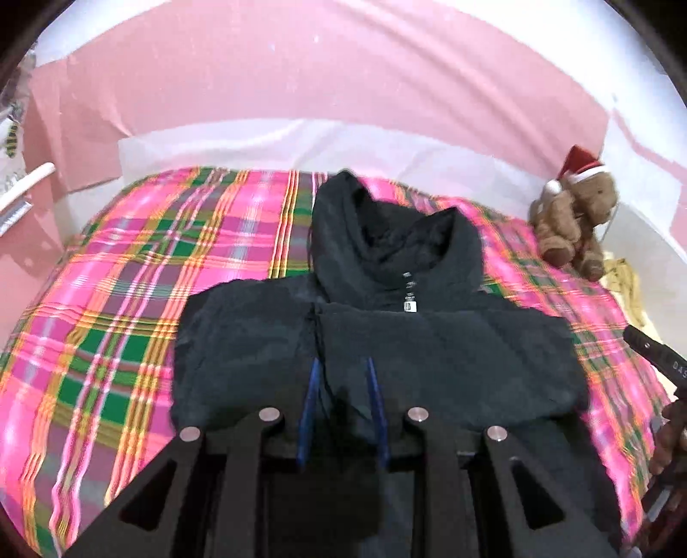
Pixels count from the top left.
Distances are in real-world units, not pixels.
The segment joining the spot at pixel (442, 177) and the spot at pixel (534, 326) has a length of 0.622 m.
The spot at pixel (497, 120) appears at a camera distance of 0.551 m.
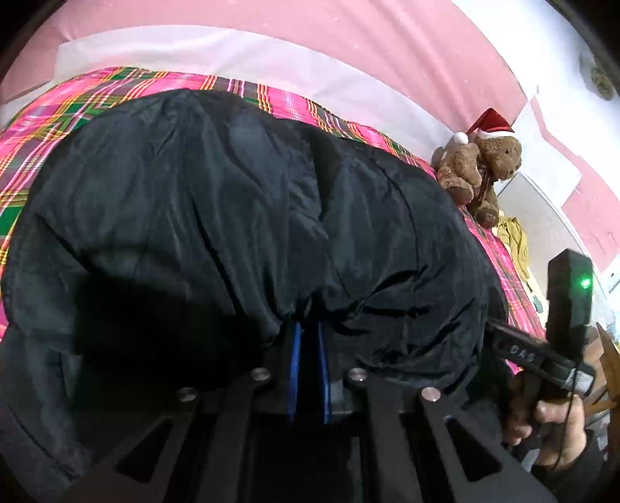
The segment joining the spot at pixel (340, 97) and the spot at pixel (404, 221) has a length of 0.639 m.
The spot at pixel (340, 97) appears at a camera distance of 0.577 m.
